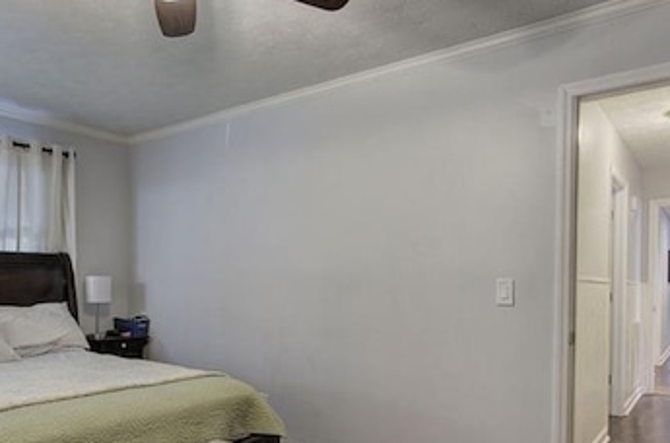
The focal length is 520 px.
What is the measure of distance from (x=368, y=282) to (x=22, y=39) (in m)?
2.30

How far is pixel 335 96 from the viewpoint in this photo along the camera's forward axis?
11.2 ft

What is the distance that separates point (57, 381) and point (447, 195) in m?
2.20

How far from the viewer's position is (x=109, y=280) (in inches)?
163

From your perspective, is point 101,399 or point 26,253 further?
point 26,253

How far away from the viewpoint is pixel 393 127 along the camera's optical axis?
317 cm

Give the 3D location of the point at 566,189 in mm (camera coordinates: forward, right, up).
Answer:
(2577, 1077, 132)

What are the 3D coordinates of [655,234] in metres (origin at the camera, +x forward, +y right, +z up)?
(5.99, 3.48, -0.18)

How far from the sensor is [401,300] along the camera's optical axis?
3024mm

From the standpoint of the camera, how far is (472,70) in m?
2.94

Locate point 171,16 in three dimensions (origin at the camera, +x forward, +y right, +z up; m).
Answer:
(2.02, -0.61, 0.75)

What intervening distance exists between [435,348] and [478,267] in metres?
0.51

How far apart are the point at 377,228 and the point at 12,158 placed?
9.11 ft

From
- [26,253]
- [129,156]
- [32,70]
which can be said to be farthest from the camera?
[129,156]

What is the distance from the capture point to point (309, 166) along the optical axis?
3.48m

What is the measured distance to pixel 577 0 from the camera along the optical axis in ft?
8.25

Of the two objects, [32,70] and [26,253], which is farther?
[26,253]

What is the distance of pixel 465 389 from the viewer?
2.75 meters

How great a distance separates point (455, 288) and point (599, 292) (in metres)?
1.52

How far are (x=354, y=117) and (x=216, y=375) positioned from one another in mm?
1751

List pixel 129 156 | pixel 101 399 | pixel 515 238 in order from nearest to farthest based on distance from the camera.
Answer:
1. pixel 101 399
2. pixel 515 238
3. pixel 129 156

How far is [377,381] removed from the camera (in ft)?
10.0

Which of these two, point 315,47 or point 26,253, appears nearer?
point 315,47
